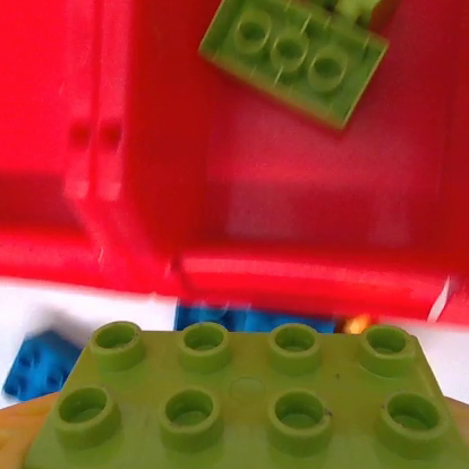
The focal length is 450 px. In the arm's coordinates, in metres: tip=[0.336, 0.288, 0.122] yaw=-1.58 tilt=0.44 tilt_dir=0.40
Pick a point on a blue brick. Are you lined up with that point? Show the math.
Blue brick: at (44, 364)
Where the gripper would land: (246, 415)
Gap right in the picture ≈ -0.110 m
Gap up in the picture ≈ -0.024 m, ignoring height (the point only appears above the landing spot because of the viewpoint)
Picture right, in the arm's axes = (cos(yaw), sin(yaw)) = (cos(-1.58), sin(-1.58)) = (-0.009, -1.000)
Picture up, in the arm's axes = (-sin(yaw), cos(yaw)) = (1.000, -0.009)
Move = gap right × picture right + gap up × picture up = -0.110 × (-0.009, -1.000) + (-0.024) × (1.000, -0.009) = (-0.023, 0.110) m
Target = tip + move = (0.336, 0.288) + (-0.023, 0.110) = (0.313, 0.398) m
Length of the move = √((-0.023)² + 0.110²) = 0.112 m
Lined up (within 0.02 m)? 0.112 ≥ 0.02, so no
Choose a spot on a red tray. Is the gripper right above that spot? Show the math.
Red tray: at (312, 276)
Where the gripper would land: (246, 415)
Gap right in the picture ≈ 0.011 m
Gap up in the picture ≈ 0.023 m
Picture right, in the arm's axes = (cos(yaw), sin(yaw)) = (cos(-1.58), sin(-1.58)) = (-0.009, -1.000)
Picture up, in the arm's axes = (-sin(yaw), cos(yaw)) = (1.000, -0.009)
Move = gap right × picture right + gap up × picture up = 0.011 × (-0.009, -1.000) + 0.023 × (1.000, -0.009) = (0.023, -0.011) m
Target = tip + move = (0.336, 0.288) + (0.023, -0.011) = (0.359, 0.277) m
Length of the move = √(0.023² + (-0.011)²) = 0.025 m
Lined up (within 0.02 m)? 0.025 ≥ 0.02, so no
